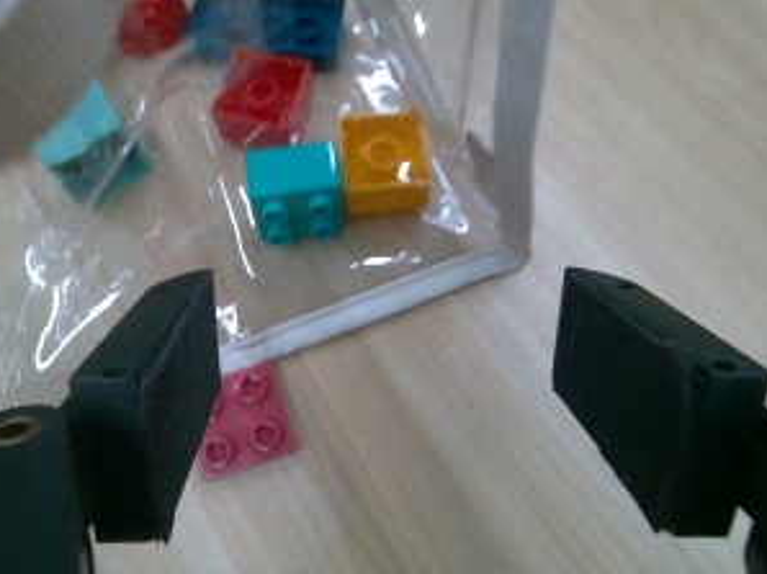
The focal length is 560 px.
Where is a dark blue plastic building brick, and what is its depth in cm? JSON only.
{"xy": [289, 24], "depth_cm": 24.1}
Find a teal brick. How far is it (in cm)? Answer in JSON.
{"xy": [292, 173], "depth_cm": 18.9}
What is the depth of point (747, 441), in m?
0.068
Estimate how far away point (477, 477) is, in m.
0.187
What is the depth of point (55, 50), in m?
0.069
